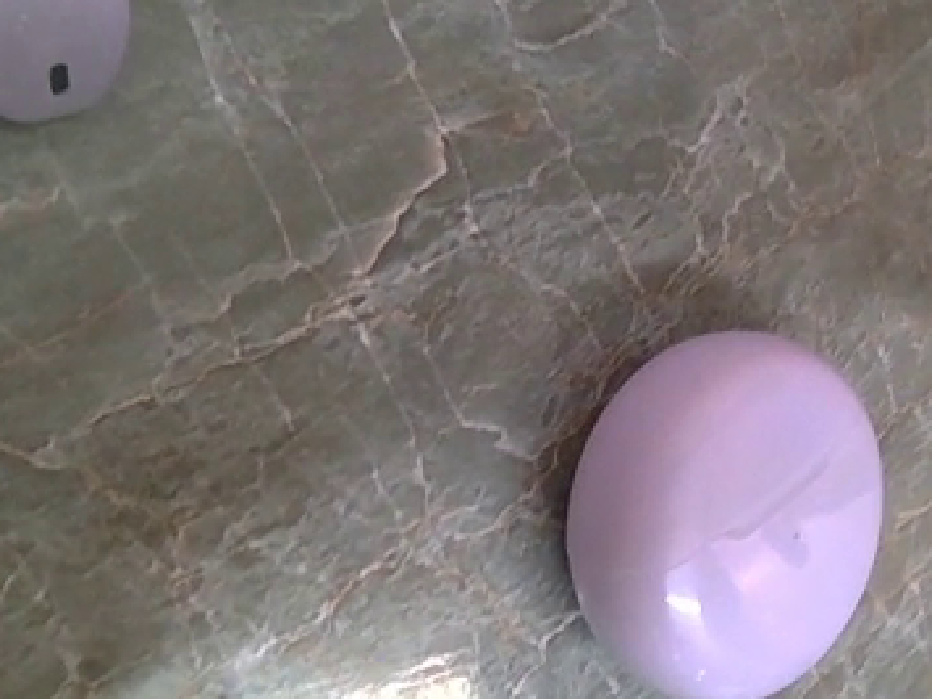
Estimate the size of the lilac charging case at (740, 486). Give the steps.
True span ≈ 4.7 cm
Edges: (643, 681), (809, 349)
Span in pixels = √((809 - 643)² + (681 - 349)²) = 371 px
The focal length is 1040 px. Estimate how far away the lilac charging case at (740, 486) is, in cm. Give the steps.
Depth = focal length × true span / span in pixels = 1040 × 4.7 / 371 = 13.2 cm
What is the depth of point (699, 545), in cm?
12.2
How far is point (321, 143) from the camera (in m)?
0.110
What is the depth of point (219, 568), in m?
0.108
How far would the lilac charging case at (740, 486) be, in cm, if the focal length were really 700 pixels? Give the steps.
Depth = focal length × true span / span in pixels = 700 × 4.7 / 371 = 8.9 cm
